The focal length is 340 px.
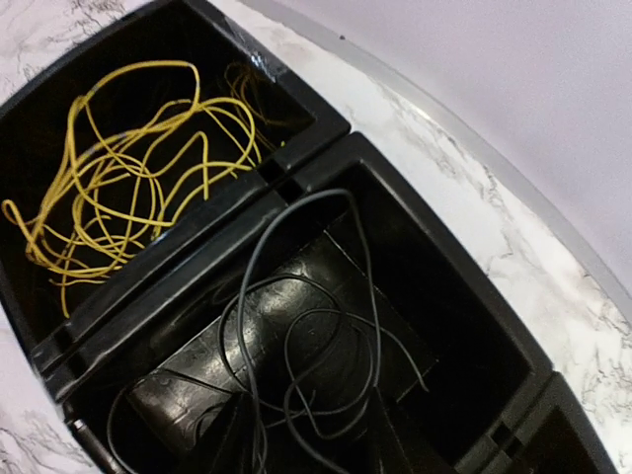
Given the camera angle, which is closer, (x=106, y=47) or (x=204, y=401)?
(x=106, y=47)

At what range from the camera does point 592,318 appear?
0.631 ft

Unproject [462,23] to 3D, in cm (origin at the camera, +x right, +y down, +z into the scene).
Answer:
(9.8, -13.3, 17.1)

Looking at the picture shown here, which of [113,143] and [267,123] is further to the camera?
[113,143]

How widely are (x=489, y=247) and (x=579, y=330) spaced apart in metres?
0.105

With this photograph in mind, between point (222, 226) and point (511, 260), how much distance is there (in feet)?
0.610

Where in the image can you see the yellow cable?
[128,178]

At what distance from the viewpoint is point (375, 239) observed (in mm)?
138

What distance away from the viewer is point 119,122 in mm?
171

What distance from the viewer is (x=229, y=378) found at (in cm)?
15.9

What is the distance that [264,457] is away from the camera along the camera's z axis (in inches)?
5.67

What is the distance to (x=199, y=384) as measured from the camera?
0.156 meters

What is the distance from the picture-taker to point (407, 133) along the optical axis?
8.35 inches

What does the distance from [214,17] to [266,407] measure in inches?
7.29

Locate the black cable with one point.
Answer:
[287, 353]

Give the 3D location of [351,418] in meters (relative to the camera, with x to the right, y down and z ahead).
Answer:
(0.022, 0.095, 0.158)

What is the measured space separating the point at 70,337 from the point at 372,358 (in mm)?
139

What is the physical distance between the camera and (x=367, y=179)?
0.114 m

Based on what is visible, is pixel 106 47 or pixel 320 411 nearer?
pixel 106 47
